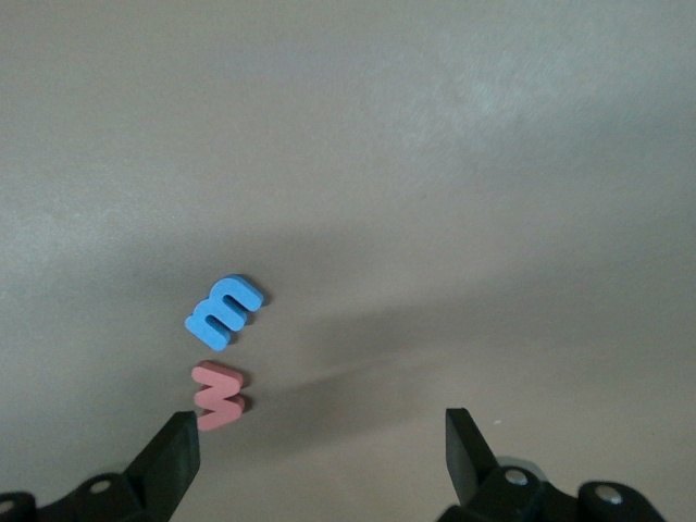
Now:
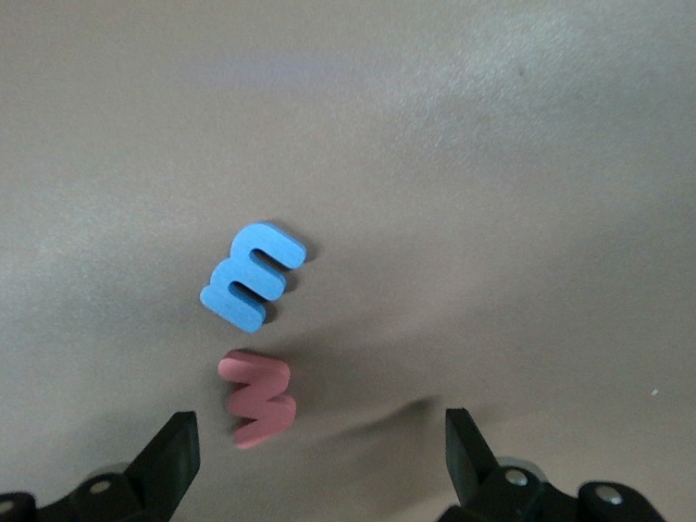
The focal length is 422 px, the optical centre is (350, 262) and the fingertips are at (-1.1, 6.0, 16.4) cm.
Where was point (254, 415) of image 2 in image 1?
[213, 408]
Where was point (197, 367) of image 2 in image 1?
[176, 369]
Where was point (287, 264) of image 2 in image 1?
[248, 308]
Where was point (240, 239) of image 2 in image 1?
[217, 287]
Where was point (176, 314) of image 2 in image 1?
[165, 330]
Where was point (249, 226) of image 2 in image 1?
[224, 279]
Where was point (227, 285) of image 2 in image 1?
[205, 317]
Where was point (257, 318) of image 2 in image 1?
[223, 341]
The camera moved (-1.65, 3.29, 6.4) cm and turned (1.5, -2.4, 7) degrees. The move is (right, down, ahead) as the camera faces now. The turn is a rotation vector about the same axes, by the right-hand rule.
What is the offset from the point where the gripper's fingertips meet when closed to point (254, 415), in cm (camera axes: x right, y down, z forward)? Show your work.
Same point in image 1: (213, 408)
Lens distortion: small
Without the rotation = (213, 408) rotated by (-1.5, 2.4, -7) degrees = (250, 433)
Disparity in y = 433 − 415 = 18 px
Pixels from centre = 433 − 262 = 171 px
Depth = (focal length × move down − pixels from centre × move ahead) / disparity = (422 × 3.29 − 171 × 6.4) / 18 = (1388.38 − 1094.4) / 18 = 293.98 / 18 = 16.3 cm
Right of the camera = (x − centre x) × depth / focal length = (254 − 350) × 16.3 / 422 = -3.7 cm
Down from the camera = (y − centre y) × depth / focal length = (415 − 262) × 16.3 / 422 = 5.9 cm
Offset = (right, down, depth) − fingertips = (-3.7, 5.9, 16.3) − (-1.1, 6.0, 16.4) = (-2.6, -0.1, -0.1) cm
Is that point where the fingertips would close? maybe
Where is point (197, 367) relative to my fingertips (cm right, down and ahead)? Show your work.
Same point in image 1: (176, 369)
Lens distortion: small
Without the rotation = (176, 369) rotated by (-1.5, 2.4, -7) degrees = (210, 398)
Disparity in y = 398 − 367 = 31 px
Pixels from centre = 398 − 262 = 136 px
Depth = (focal length × move down − pixels from centre × move ahead) / disparity = (422 × 3.29 − 136 × 6.4) / 31 = (1388.38 − 870.4) / 31 = 517.98 / 31 = 16.7 cm
Right of the camera = (x − centre x) × depth / focal length = (197 − 350) × 16.7 / 422 = -6.1 cm
Down from the camera = (y − centre y) × depth / focal length = (367 − 262) × 16.7 / 422 = 4.2 cm
Offset = (right, down, depth) − fingertips = (-6.1, 4.2, 16.7) − (-1.1, 6.0, 16.4) = (-5.0, -1.8, 0.3) cm
Is that point where the fingertips would close? no
